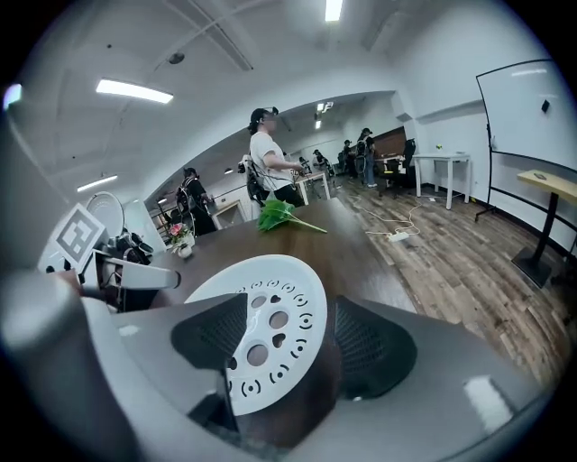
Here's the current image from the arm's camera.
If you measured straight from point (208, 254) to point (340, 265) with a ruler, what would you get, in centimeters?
The straight-line distance between point (208, 254) and point (340, 265) is 45.1 cm.
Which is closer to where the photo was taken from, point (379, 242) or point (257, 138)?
Comparing point (379, 242) and point (257, 138), the smaller distance from the camera belongs to point (257, 138).
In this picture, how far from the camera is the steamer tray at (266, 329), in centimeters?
The range from the camera to the steamer tray at (266, 329) is 14.7 cm.
